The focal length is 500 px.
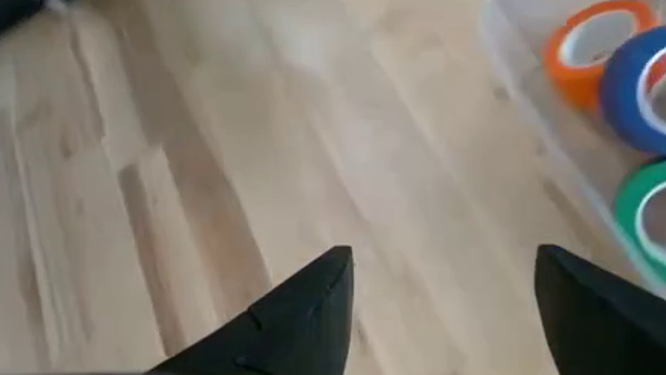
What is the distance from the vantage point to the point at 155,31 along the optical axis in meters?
0.452

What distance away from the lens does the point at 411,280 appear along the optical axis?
296 mm

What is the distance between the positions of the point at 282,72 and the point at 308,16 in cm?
5.1

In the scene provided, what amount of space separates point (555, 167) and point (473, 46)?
102 mm

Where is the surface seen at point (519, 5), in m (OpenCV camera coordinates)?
(0.127, -0.124, 0.319)

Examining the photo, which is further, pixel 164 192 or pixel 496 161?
pixel 164 192

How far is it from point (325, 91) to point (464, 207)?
136 millimetres

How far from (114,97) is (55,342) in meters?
0.198

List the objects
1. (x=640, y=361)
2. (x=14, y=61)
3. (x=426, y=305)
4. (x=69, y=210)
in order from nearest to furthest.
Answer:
(x=640, y=361)
(x=426, y=305)
(x=69, y=210)
(x=14, y=61)

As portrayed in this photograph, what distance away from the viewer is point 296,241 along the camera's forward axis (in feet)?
1.101

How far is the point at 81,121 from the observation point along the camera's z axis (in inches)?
17.82

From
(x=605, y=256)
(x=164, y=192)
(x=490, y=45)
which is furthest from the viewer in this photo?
(x=164, y=192)

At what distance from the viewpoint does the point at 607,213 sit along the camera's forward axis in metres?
0.254

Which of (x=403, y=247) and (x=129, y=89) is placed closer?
(x=403, y=247)

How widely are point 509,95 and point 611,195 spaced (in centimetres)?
8.9

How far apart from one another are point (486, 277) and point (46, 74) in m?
0.436

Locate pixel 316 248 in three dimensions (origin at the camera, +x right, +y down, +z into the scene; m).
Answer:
(-0.009, 0.040, 0.328)

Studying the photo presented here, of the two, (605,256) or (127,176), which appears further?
(127,176)

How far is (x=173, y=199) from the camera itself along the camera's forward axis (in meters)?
0.387

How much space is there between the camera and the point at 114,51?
18.28 inches

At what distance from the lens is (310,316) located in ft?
0.243

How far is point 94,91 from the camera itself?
458 mm

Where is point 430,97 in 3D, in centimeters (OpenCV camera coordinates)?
(6.7, -6.1, 32.6)
